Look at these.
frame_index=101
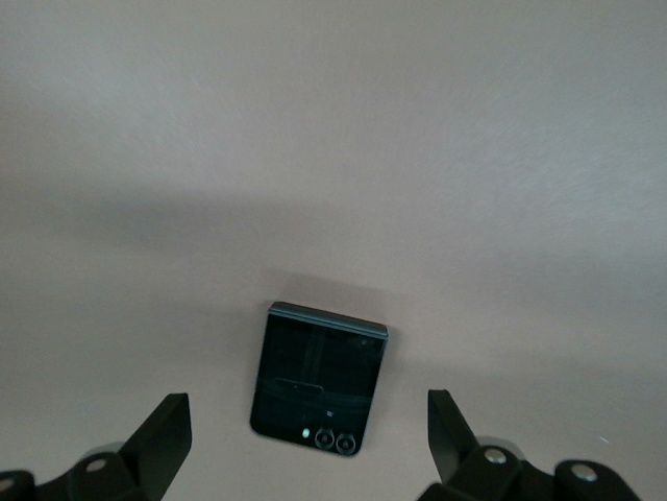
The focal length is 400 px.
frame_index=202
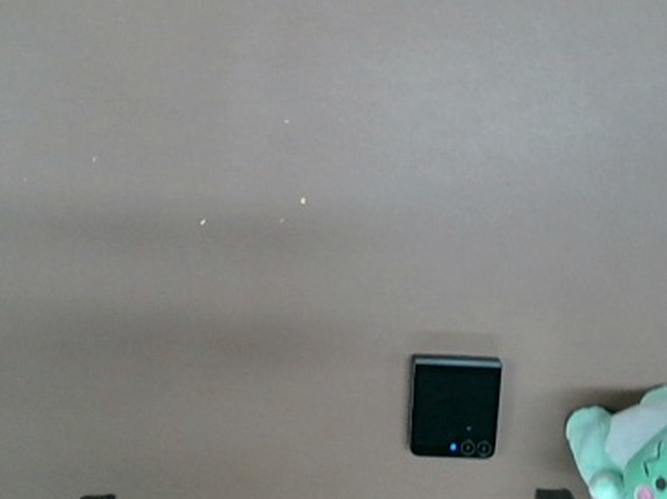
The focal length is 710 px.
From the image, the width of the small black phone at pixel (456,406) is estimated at 72 mm.
